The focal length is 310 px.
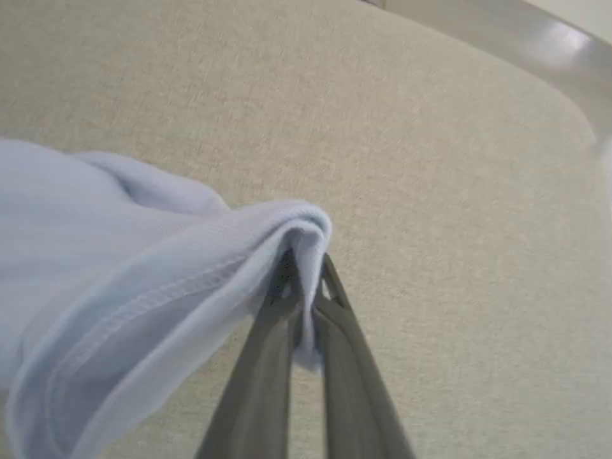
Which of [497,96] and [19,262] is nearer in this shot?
[19,262]

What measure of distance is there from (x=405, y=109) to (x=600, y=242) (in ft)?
0.757

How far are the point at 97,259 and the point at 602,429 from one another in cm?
38.4

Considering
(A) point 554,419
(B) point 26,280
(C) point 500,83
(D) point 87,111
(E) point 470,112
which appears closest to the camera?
(B) point 26,280

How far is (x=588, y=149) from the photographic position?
0.333m

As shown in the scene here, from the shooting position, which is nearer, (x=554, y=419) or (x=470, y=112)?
(x=554, y=419)

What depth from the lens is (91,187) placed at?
0.505ft

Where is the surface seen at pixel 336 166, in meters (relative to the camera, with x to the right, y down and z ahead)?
(0.022, -0.046, 0.229)

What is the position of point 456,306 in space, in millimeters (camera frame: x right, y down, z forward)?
(111, 57, 234)

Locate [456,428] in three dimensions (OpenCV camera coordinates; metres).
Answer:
(0.103, 0.137, 0.216)

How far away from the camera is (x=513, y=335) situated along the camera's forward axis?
245 mm

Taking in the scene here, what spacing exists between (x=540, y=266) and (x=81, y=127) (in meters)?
0.360

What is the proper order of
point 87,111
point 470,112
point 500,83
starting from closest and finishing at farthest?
point 87,111 < point 470,112 < point 500,83

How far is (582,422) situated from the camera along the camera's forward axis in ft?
0.804

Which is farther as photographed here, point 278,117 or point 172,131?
point 278,117

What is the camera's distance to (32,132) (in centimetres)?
17.7

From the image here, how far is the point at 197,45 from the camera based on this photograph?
22.6 cm

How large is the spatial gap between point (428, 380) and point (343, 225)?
0.396 ft

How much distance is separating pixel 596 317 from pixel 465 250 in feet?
0.491

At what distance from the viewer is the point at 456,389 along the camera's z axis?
8.72 inches

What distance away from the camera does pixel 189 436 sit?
16.1 cm

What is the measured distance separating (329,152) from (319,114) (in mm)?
33

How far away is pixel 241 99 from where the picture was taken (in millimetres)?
223
